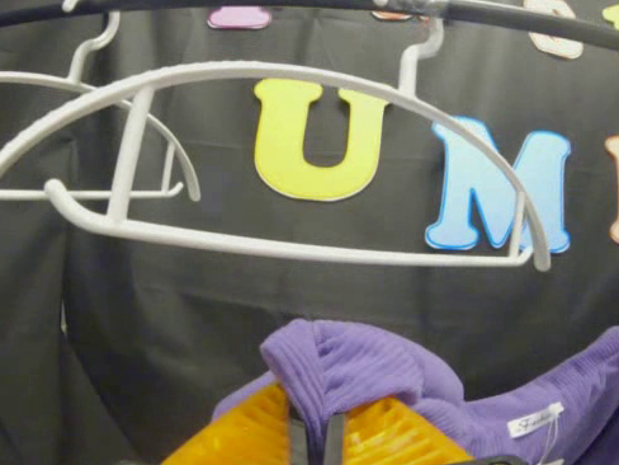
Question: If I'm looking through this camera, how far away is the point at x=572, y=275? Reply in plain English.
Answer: The point at x=572, y=275 sits about 801 millimeters away.

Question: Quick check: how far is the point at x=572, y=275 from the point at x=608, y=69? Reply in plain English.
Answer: About 627 millimeters.

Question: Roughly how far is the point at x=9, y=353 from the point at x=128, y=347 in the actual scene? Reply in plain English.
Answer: Straight line: 344 millimeters.

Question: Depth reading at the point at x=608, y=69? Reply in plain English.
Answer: The point at x=608, y=69 sits about 785 millimeters away.

